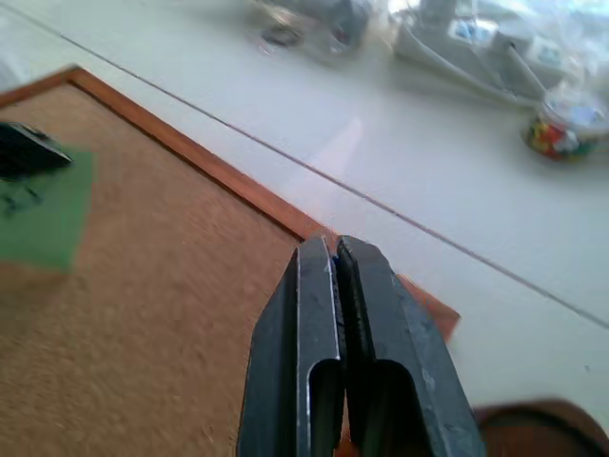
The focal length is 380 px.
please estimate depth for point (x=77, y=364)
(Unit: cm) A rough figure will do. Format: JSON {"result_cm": 19}
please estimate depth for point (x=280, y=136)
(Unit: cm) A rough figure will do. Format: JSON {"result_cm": 33}
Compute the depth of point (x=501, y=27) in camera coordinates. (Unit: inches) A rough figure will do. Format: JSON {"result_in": 15}
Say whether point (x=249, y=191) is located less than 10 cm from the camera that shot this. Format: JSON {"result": false}
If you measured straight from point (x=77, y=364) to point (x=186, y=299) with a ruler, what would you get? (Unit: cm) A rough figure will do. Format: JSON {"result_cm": 6}
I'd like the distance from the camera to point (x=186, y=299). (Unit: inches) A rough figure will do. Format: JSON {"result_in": 9}
